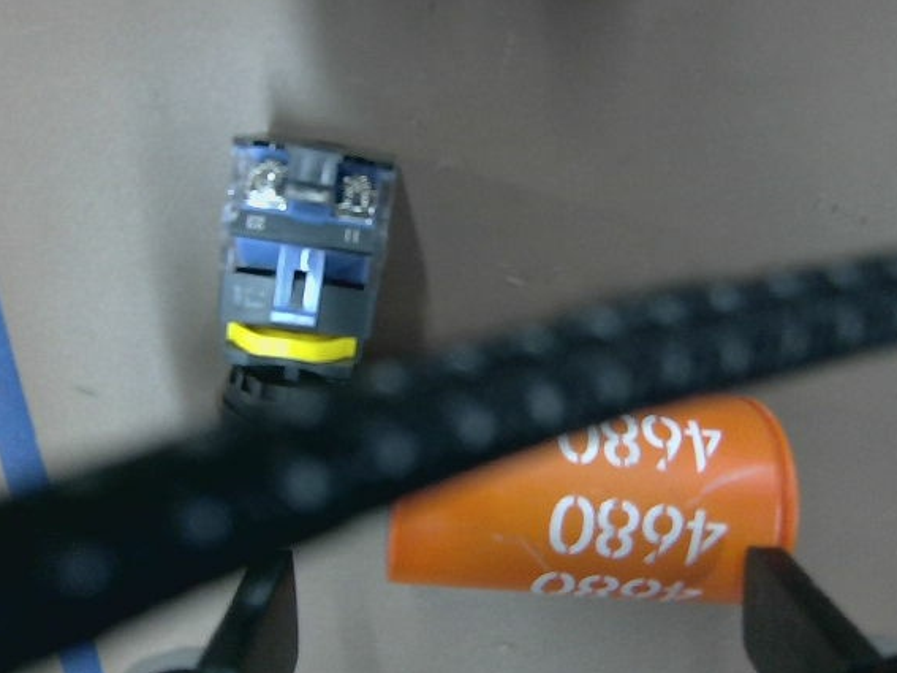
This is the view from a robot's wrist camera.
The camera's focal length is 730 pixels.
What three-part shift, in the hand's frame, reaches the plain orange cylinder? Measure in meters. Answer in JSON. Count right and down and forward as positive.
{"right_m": 0.025, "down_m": -0.020, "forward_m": -0.014}

